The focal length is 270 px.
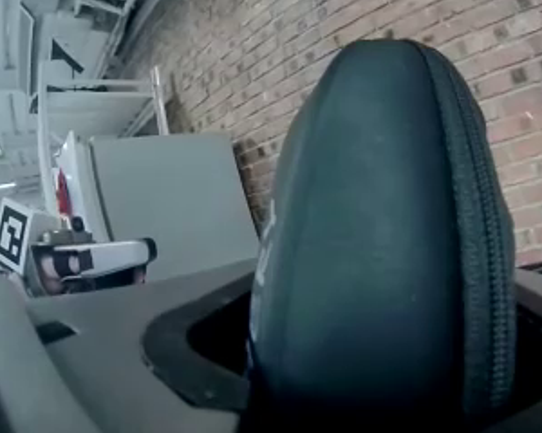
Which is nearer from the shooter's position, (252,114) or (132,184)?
(132,184)

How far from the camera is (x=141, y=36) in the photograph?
176.3 centimetres

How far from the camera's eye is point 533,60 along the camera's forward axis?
1.143 ft

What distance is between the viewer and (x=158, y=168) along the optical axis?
2.988 ft

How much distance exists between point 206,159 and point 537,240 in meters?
1.080

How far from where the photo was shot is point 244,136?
44.98 inches

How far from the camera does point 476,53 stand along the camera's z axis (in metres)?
0.442

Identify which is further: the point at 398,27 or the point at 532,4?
the point at 398,27

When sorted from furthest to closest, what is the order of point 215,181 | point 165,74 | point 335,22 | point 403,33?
point 165,74, point 215,181, point 335,22, point 403,33

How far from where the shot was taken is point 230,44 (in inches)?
42.20

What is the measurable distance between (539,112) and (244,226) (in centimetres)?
103.2

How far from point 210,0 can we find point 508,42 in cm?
132.2

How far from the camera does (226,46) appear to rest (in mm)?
1092

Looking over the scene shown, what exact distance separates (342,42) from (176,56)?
110.4 centimetres

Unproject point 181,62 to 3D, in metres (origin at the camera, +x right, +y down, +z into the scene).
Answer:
(-0.537, -0.779, 1.391)

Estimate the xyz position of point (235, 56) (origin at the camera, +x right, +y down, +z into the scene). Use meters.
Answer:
(-0.189, -0.644, 1.064)

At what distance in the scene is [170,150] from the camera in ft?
3.091

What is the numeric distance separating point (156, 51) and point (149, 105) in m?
0.387

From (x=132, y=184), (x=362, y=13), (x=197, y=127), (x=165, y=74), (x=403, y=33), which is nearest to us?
(x=403, y=33)

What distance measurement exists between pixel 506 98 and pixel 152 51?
1.990m

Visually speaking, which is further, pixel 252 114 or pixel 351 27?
pixel 252 114

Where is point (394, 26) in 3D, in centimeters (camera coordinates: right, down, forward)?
(30.7, -51.6, 56.6)

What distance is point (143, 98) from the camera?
58.36 inches
